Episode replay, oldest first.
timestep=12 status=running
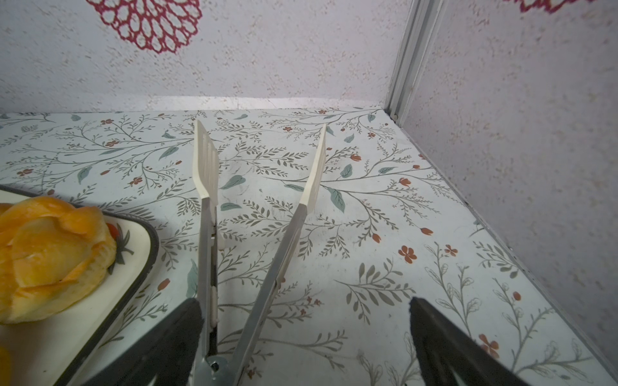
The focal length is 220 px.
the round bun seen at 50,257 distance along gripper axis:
4.7 cm
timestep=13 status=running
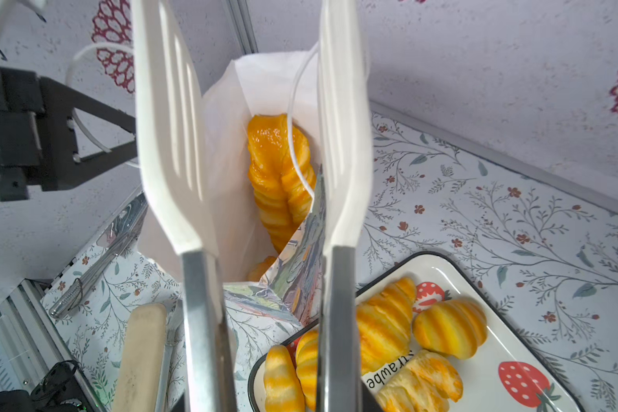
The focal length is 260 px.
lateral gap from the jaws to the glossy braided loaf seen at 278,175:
right: 0.6 cm
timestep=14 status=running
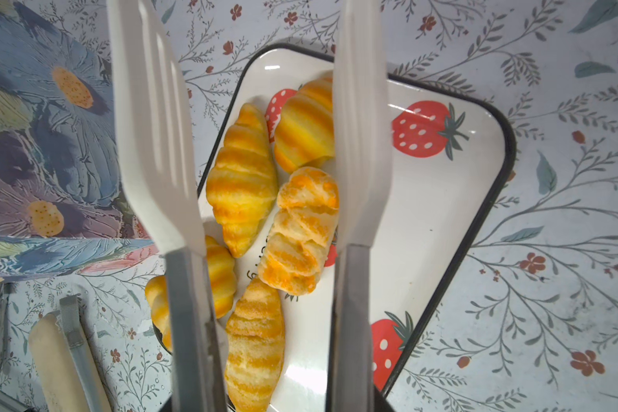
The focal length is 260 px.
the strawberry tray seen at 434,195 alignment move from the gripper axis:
right: 14.2 cm / up: 0.7 cm
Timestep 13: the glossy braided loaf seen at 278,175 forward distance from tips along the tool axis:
28.9 cm
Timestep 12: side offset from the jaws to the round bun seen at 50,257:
left: 16.7 cm
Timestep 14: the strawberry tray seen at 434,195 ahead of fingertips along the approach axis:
15.9 cm
